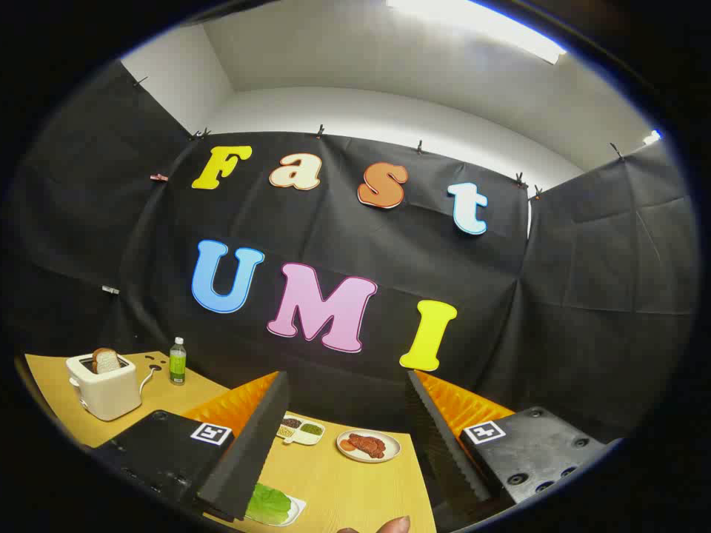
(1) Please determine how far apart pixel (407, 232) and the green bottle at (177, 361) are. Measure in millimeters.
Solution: 1028 mm
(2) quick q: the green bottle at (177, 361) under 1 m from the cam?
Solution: yes
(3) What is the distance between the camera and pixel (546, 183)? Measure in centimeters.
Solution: I'd estimate 109.7 cm.
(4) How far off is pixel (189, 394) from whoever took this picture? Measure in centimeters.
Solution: The camera is 58.3 cm from pixel (189, 394).
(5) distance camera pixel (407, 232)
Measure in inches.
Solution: The depth is 36.3 in.
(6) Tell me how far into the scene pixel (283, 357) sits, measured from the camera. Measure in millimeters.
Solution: Around 803 mm.
